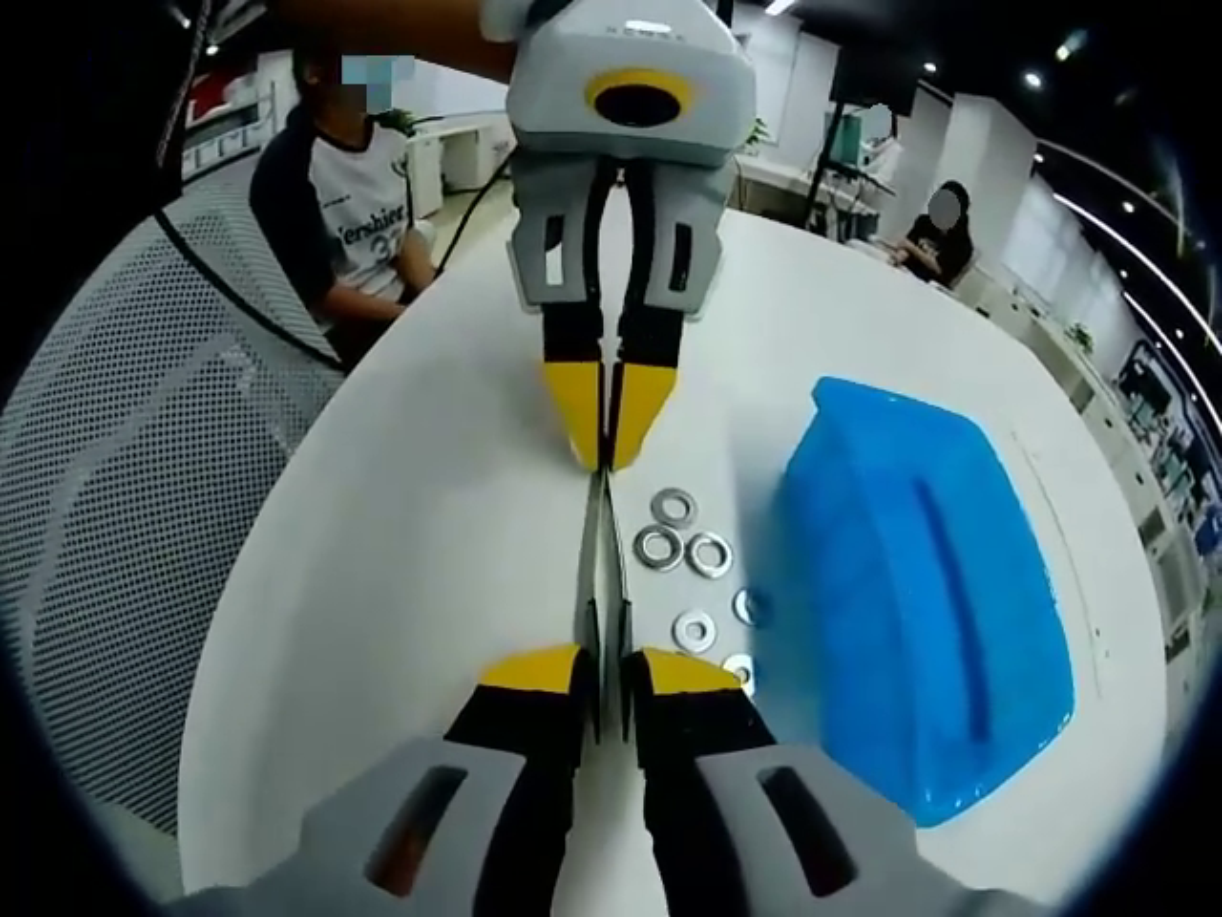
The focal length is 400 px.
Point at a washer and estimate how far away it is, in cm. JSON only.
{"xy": [655, 533], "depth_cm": 15.5}
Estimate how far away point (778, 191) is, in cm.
179.8
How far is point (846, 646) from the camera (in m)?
0.11
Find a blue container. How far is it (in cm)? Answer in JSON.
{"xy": [936, 640], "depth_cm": 12.8}
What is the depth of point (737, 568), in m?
0.15
